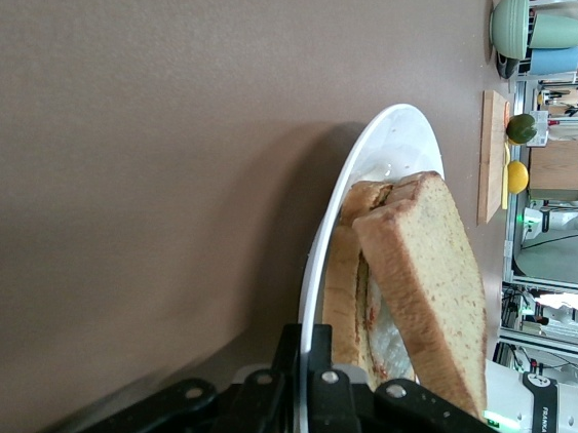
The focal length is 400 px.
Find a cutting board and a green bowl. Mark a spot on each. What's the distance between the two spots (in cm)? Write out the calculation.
Cutting board: pixel (494, 131), depth ≈ 72.9 cm
Green bowl: pixel (509, 18), depth ≈ 67.9 cm
Gap across the image ≈ 18.7 cm
Depth gap = 72.9 - 67.9 = 5.0 cm
Distance = √(gap across the image² + depth gap²) = √(18.7² + 5.0²) = 19.4 cm
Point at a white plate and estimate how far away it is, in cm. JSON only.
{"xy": [395, 147], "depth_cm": 23.6}
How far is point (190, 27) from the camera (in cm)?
12.4
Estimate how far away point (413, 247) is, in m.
0.171
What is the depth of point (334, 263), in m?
0.173
